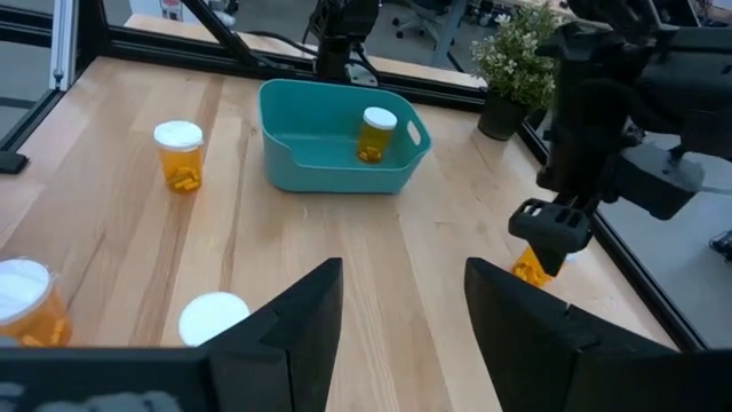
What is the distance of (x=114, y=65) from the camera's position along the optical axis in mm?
547

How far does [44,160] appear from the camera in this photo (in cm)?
38.8

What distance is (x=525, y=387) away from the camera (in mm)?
74

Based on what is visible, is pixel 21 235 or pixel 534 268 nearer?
pixel 21 235

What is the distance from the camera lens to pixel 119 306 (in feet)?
0.988

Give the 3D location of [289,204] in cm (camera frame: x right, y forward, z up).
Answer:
(-9.1, 43.0, 0.4)

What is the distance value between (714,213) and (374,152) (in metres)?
3.001

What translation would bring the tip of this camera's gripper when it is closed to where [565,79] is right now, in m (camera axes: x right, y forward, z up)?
(0.144, 0.180, 0.119)

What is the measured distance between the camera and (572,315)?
69 millimetres

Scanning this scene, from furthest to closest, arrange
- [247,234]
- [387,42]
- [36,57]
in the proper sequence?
[387,42] > [36,57] > [247,234]

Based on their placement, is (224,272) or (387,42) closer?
(224,272)

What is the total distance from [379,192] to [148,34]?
0.457 metres

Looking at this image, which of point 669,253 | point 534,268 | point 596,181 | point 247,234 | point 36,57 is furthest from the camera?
point 669,253

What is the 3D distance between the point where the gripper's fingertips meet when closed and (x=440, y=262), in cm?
32.4

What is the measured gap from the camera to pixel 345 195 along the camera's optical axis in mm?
465

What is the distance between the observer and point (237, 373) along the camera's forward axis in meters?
0.041

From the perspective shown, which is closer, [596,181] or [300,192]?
[596,181]

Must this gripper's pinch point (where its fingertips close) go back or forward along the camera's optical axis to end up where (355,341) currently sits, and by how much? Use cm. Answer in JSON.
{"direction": "forward", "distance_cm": 22.0}

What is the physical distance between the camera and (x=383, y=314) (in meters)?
0.356

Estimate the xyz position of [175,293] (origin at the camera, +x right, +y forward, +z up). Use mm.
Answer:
(-167, 321, -75)

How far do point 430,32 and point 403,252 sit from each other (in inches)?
135.36

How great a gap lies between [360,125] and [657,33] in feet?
1.154

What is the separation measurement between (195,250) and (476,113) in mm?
576

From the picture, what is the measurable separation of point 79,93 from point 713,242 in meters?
2.961

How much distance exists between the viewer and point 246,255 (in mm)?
366

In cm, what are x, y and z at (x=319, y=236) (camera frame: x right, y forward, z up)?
(-5.3, 40.7, -3.2)

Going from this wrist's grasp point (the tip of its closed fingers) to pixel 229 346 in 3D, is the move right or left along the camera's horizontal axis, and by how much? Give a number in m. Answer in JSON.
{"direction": "left", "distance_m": 0.032}
